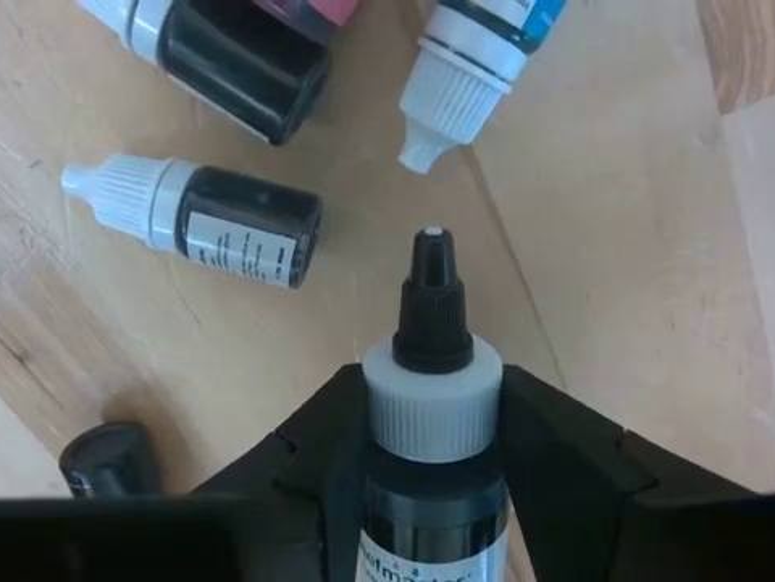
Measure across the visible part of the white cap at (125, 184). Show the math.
Physical size: about 1.4 cm
Opposite edges: (115, 228), (132, 155)
Apparent size = sqrt((132 - 115)^2 + (228 - 155)^2) = 75 px
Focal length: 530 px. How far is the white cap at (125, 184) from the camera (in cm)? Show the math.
Depth = focal length * physical size / apparent size = 530 * 1.4 / 75 = 9.9 cm
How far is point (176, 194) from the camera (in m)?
0.094
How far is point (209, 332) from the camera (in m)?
0.125
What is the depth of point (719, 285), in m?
0.112
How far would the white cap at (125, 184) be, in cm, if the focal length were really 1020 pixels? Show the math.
Depth = focal length * physical size / apparent size = 1020 * 1.4 / 75 = 19.0 cm
